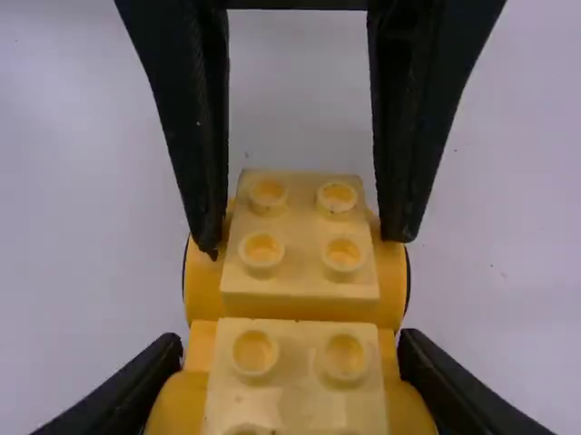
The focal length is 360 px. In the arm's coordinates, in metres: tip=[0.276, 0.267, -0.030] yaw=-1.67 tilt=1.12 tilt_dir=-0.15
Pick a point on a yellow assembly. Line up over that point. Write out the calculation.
Yellow assembly: pixel (301, 281)
Spot straight below the gripper: (294, 352)
Gap right in the picture ≈ -0.001 m
Gap up in the picture ≈ 0.004 m
Picture right, in the arm's axes = (cos(yaw), sin(yaw)) = (cos(-1.67), sin(-1.67)) = (-0.099, -0.995)
Picture up, in the arm's axes = (-sin(yaw), cos(yaw)) = (0.995, -0.099)
Move = gap right × picture right + gap up × picture up = -0.001 × (-0.099, -0.995) + 0.004 × (0.995, -0.099) = (0.004, 0.001) m
Goal = tip + move = (0.276, 0.267) + (0.004, 0.001) = (0.280, 0.268) m
Distance to move = √(0.004² + 0.001²) = 0.004 m
Already lined up (within 0.02 m)? 0.004 < 0.02, so yes
